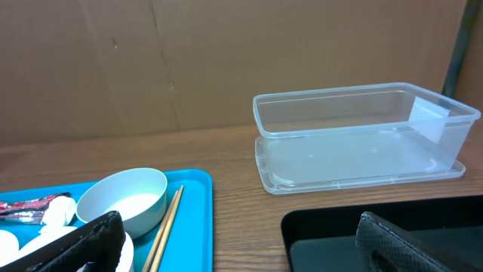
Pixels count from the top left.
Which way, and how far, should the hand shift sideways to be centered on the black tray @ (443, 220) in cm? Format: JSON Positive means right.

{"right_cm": 24.8}

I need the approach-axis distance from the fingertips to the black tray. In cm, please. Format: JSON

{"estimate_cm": 15.6}

